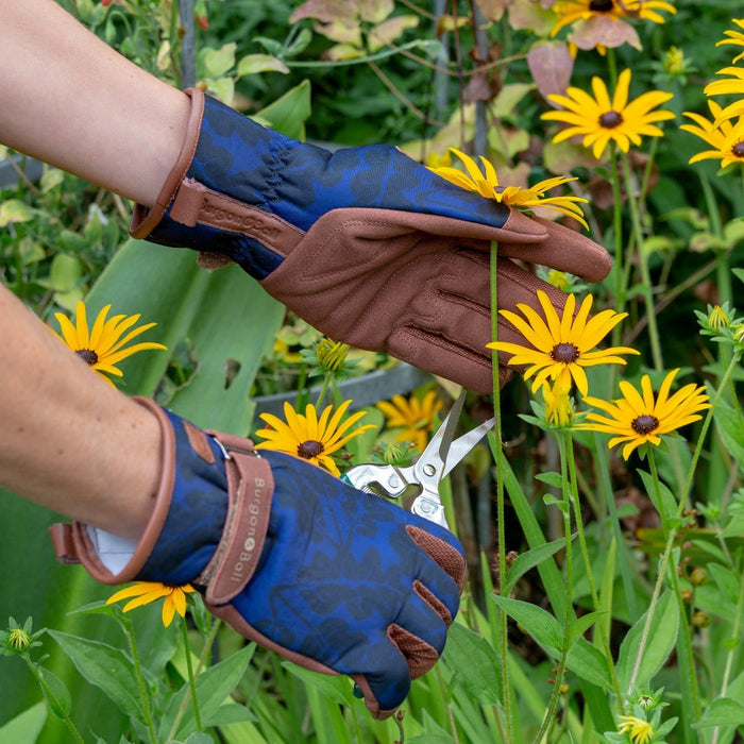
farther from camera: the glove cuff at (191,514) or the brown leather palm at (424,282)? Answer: the brown leather palm
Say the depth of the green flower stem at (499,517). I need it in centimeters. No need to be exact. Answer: roughly 75 centimeters
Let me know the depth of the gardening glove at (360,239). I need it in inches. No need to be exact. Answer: roughly 35 inches
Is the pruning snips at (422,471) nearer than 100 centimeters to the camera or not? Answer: yes
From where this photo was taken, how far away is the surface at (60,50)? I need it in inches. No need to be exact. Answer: roughly 33 inches
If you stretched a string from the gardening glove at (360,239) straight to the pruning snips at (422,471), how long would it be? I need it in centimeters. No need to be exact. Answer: roughly 14 centimeters
